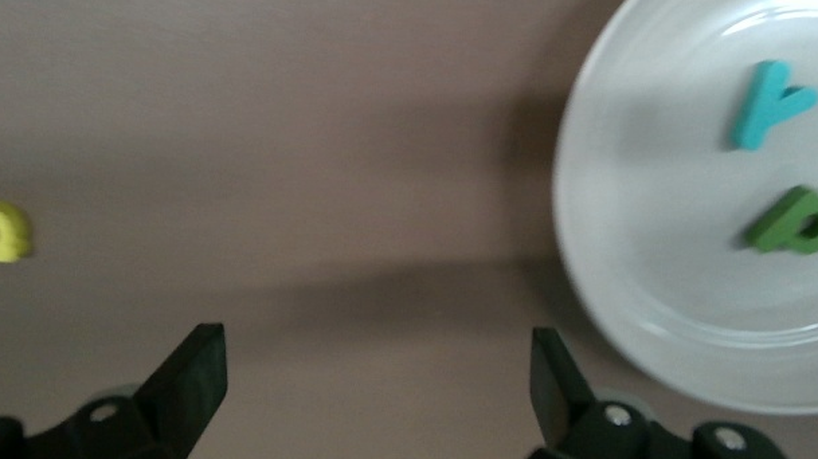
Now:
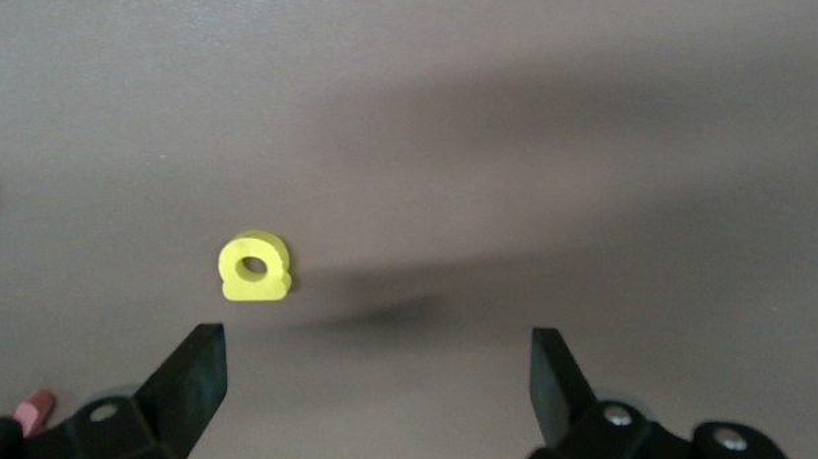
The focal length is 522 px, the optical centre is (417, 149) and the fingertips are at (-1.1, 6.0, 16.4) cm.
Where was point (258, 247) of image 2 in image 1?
out of view
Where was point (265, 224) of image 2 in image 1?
[7, 197]
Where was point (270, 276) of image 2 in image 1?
[3, 241]
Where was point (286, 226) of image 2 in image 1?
[23, 199]
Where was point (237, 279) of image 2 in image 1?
out of view
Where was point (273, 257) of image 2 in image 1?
[6, 224]
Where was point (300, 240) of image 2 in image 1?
[37, 213]
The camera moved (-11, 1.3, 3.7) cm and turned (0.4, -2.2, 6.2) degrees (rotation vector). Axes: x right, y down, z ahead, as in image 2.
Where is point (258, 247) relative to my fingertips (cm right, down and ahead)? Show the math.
In image 1: out of view, so can't triangulate
Depth ≈ 18.9 cm
Right of the camera = (x - centre x) * depth / focal length = (258 - 417) * 18.9 / 522 = -5.8 cm
Down from the camera = (y - centre y) * depth / focal length = (247 - 149) * 18.9 / 522 = 3.5 cm
From the fingertips = (right, down, depth) - fingertips = (-5.8, 3.5, 18.9) - (-1.1, 6.0, 16.4) = (-4.7, -2.5, 2.5) cm
Would the fingertips close on that exact spot? no
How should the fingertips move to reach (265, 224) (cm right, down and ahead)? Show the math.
In image 1: (7, 197)
Lens distortion: small
With the camera's turn undone = (7, 197) rotated by (-0.4, 2.2, -6.2) degrees = (46, 241)
Disparity in x = 46 - 265 = -219 px
Pixels from centre = 46 - 417 = -371 px
Depth = (focal length * move right - pixels from centre * move ahead) / disparity = (522 * (-11) - (-371) * 3.7) / (-219) = (-5742 - (-1372.7)) / (-219) = -4369.3 / (-219) = 20.0 cm
Right of the camera = (x - centre x) * depth / focal length = (265 - 417) * 20.0 / 522 = -5.8 cm
Down from the camera = (y - centre y) * depth / focal length = (224 - 149) * 20.0 / 522 = 2.9 cm
From the fingertips = (right, down, depth) - fingertips = (-5.8, 2.9, 20.0) - (-1.1, 6.0, 16.4) = (-4.7, -3.1, 3.6) cm
Would the fingertips close on that exact spot? no
